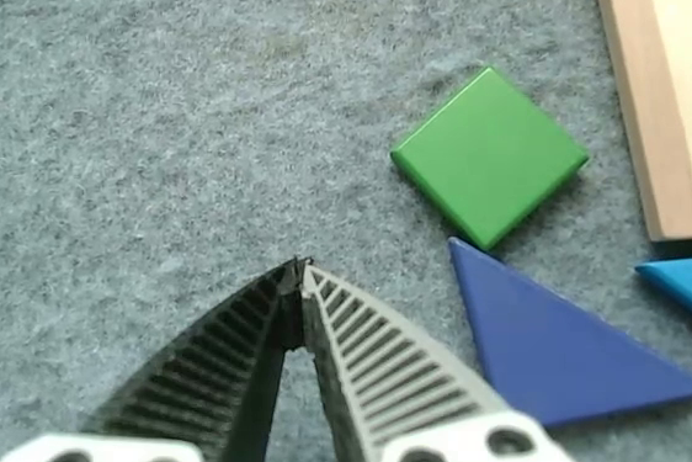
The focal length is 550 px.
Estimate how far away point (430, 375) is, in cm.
8.5
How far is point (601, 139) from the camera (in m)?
0.145
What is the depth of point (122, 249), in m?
0.161
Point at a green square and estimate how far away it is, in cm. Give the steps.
Position in the image: (491, 155)
Endpoints: (436, 207), (538, 107)
Apparent span = √((538 - 436)² + (207 - 107)²) = 143 px
Actual span ≈ 3.6 cm
Depth = focal length × actual span / apparent span = 550 × 3.6 / 143 = 13.8 cm
